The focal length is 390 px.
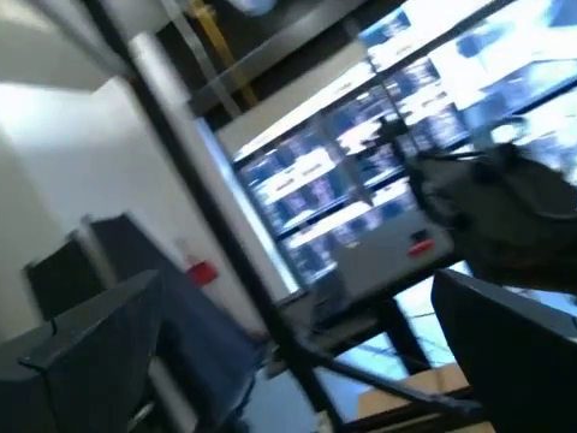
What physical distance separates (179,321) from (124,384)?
3204mm

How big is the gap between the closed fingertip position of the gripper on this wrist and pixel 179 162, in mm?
619

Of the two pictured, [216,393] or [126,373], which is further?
[216,393]

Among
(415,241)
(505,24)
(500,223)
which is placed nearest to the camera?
(500,223)

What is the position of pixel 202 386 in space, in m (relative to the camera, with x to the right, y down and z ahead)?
(-0.653, 1.286, 2.900)

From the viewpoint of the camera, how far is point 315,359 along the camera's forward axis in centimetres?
73.5

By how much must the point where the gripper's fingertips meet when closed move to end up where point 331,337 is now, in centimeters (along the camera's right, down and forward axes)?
(12.0, 34.2, 106.1)

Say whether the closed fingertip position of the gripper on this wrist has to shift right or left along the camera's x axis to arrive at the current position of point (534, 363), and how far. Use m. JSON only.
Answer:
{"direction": "right", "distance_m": 0.041}

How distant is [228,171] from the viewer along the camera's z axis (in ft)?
13.200

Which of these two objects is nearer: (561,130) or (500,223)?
(500,223)

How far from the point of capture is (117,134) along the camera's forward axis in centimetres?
388.9

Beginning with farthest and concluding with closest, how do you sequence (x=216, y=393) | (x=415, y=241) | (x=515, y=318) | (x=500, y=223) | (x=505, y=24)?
1. (x=505, y=24)
2. (x=216, y=393)
3. (x=415, y=241)
4. (x=500, y=223)
5. (x=515, y=318)

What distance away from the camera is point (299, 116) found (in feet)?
12.725

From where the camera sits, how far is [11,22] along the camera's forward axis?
112.20 inches

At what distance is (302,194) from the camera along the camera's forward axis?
401.5 centimetres

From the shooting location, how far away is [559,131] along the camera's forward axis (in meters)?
3.536

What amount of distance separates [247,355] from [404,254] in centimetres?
265.7

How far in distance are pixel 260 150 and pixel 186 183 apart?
337.3cm

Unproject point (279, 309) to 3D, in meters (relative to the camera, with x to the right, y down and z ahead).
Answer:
(-0.018, 0.175, 0.733)

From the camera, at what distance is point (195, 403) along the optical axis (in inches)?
114.73

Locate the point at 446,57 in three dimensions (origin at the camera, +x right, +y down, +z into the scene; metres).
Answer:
(1.432, -1.450, 3.607)

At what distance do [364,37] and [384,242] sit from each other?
9.390 ft

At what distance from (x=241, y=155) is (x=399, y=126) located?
2.776 metres

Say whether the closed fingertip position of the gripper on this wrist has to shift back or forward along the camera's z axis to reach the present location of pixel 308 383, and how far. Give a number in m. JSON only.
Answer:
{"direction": "forward", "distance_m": 0.633}

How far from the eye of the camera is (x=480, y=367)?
90mm

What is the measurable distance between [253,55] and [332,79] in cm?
81.2

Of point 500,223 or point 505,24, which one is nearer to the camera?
point 500,223
